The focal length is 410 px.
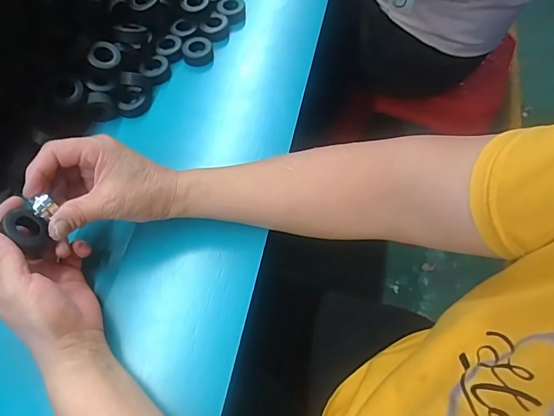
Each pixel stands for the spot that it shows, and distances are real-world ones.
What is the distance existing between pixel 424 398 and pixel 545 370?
0.099m

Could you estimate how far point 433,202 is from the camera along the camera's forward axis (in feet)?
1.138

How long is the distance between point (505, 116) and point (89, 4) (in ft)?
5.333

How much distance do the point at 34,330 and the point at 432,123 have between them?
95.6 cm

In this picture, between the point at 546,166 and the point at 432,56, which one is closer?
the point at 546,166

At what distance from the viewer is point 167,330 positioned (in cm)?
33.1

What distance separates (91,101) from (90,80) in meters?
0.028

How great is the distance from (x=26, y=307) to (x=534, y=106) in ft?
6.103

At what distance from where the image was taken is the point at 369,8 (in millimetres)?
793

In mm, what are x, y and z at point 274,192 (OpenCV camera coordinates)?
(-5, -12, 348)

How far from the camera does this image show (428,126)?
3.359 ft

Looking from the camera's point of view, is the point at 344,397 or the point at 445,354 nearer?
the point at 445,354

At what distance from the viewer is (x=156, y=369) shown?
31.3cm

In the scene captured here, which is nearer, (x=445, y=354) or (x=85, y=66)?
(x=445, y=354)

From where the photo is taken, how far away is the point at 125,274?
35.5 centimetres

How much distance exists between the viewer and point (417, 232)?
1.178ft

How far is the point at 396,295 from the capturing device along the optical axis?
45.70 inches

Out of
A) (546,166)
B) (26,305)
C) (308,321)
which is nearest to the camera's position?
(26,305)

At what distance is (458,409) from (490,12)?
2.243 feet

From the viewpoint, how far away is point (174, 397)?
30.1 centimetres

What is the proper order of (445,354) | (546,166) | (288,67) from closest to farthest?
(546,166) < (445,354) < (288,67)

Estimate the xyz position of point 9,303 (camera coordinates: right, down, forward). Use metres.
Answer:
(-0.187, 0.067, 0.255)

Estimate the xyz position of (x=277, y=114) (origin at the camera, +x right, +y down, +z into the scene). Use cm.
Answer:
(-0.4, -10.2, 46.4)
